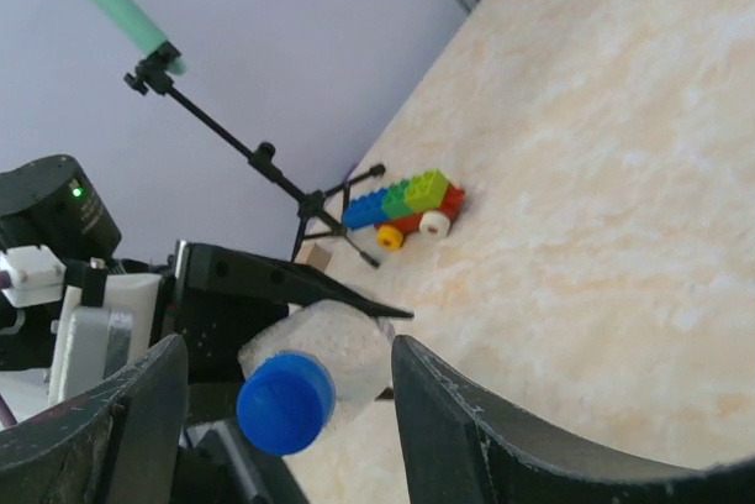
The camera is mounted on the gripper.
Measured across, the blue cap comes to 34 millimetres.
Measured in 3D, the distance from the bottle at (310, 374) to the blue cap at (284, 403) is 12 millimetres.
